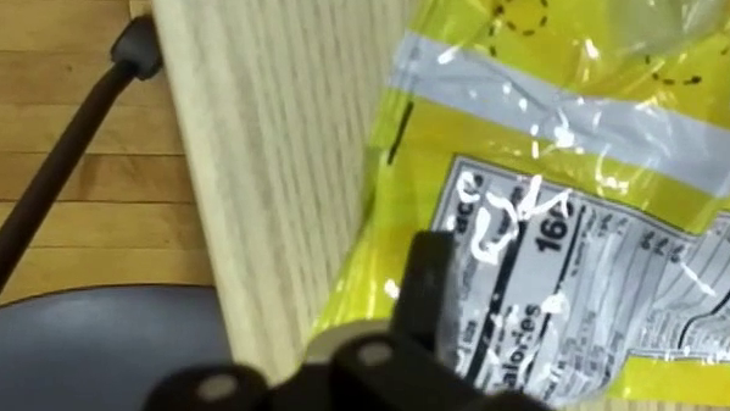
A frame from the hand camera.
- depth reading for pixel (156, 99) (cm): 100.1
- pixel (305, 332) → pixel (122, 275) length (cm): 91.1
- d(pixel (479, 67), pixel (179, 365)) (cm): 46.5
